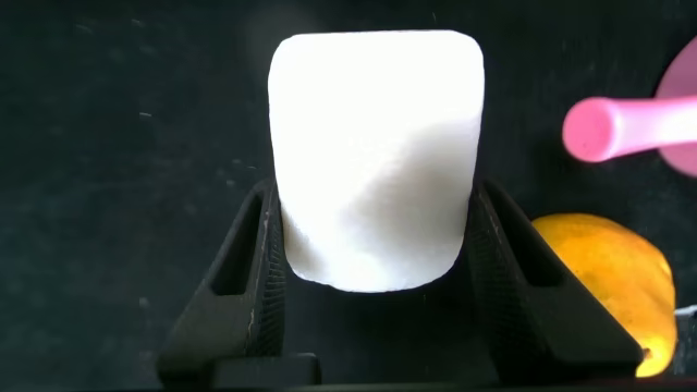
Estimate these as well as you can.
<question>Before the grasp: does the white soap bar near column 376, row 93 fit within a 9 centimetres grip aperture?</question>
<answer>Yes</answer>
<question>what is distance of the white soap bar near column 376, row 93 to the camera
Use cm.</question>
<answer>8.3 centimetres</answer>
